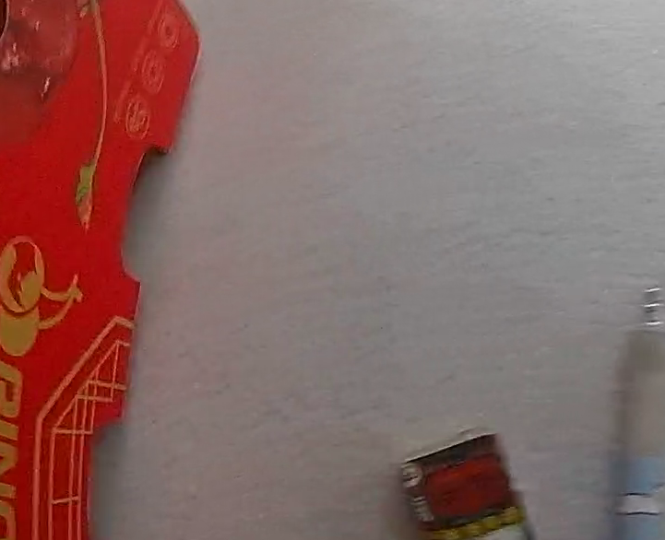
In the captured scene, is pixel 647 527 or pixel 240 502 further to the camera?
pixel 240 502

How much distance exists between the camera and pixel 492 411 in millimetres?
207

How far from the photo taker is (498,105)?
0.805 feet

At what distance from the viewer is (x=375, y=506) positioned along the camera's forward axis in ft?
0.68

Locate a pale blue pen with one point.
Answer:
(635, 507)

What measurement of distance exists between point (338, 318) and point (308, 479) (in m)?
0.07

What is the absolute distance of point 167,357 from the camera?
245 mm

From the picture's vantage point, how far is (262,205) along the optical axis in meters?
0.26

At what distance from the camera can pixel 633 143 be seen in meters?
0.23

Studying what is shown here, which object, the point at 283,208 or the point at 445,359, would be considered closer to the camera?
the point at 445,359

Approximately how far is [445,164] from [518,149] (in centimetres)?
3.3

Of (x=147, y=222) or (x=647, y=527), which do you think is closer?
(x=647, y=527)

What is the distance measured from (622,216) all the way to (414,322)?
100 millimetres

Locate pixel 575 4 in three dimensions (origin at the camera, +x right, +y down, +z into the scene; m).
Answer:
(0.116, -0.146, 0.256)

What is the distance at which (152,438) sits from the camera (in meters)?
0.24

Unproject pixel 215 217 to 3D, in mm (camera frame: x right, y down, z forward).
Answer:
(-54, -25, 259)

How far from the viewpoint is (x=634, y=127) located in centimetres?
22.9

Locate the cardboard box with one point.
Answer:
(18, 359)

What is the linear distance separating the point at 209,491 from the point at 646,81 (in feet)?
0.90
